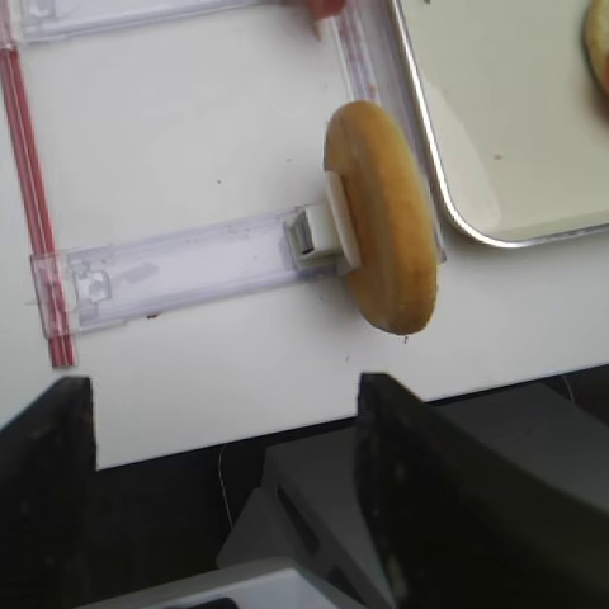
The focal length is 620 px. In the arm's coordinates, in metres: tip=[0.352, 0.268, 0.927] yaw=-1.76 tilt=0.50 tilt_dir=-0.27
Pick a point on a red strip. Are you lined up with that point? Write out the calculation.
Red strip: at (61, 349)
Where the gripper would land: (206, 378)
Error right in the picture: about -0.067 m
Error up in the picture: about 0.014 m
Picture right, in the arm's axes = (cos(yaw), sin(yaw)) = (cos(-1.76), sin(-1.76)) = (-0.188, -0.982)
Picture up, in the arm's axes = (-sin(yaw), cos(yaw)) = (0.982, -0.188)
Move = error right * picture right + error up * picture up = -0.067 * (-0.188, -0.982) + 0.014 * (0.982, -0.188) = (0.026, 0.063) m
Target = tip + move = (0.352, 0.268) + (0.026, 0.063) = (0.378, 0.331) m
Length of the move = sqrt(0.026^2 + 0.063^2) = 0.068 m
Lined up (within 0.02 m)? 0.068 >= 0.02, so no
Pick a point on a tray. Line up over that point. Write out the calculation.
Tray: at (527, 140)
Where the gripper would land: (206, 378)
Error right in the picture: about 0.158 m
Error up in the picture: about 0.115 m
Picture right, in the arm's axes = (cos(yaw), sin(yaw)) = (cos(-1.76), sin(-1.76)) = (-0.188, -0.982)
Picture up, in the arm's axes = (-sin(yaw), cos(yaw)) = (0.982, -0.188)
Move = error right * picture right + error up * picture up = 0.158 * (-0.188, -0.982) + 0.115 * (0.982, -0.188) = (0.083, -0.177) m
Target = tip + move = (0.352, 0.268) + (0.083, -0.177) = (0.435, 0.091) m
Length of the move = sqrt(0.083^2 + (-0.177)^2) = 0.195 m
Lined up already (within 0.02 m)? 0.195 >= 0.02, so no
